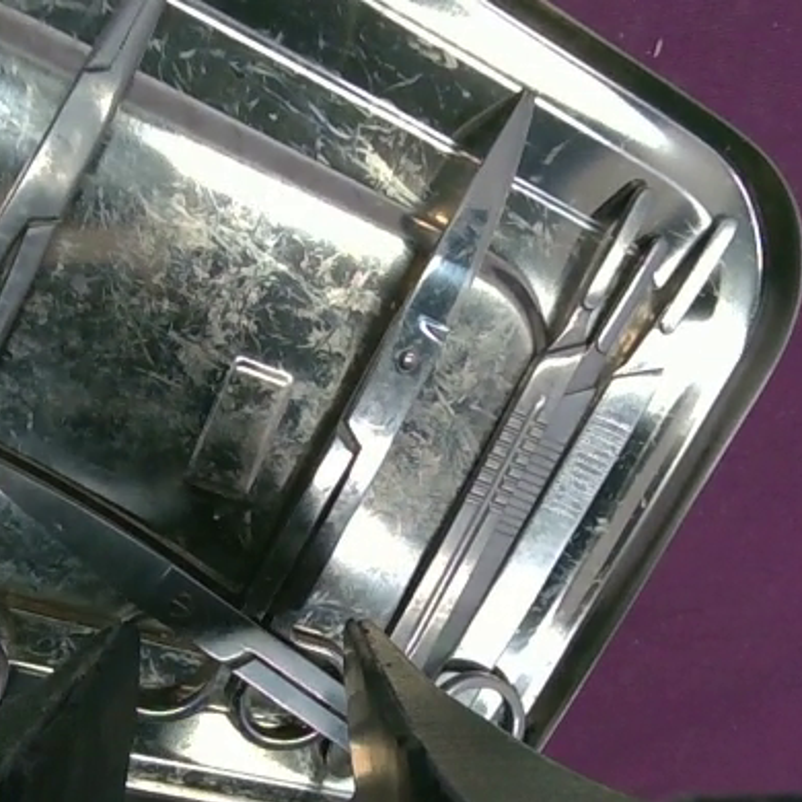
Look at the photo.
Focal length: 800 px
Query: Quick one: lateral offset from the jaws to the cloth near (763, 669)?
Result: 13.3 centimetres right to line up with the cloth near (763, 669).
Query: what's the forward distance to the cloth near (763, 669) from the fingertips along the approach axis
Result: Approx. 2.4 centimetres.
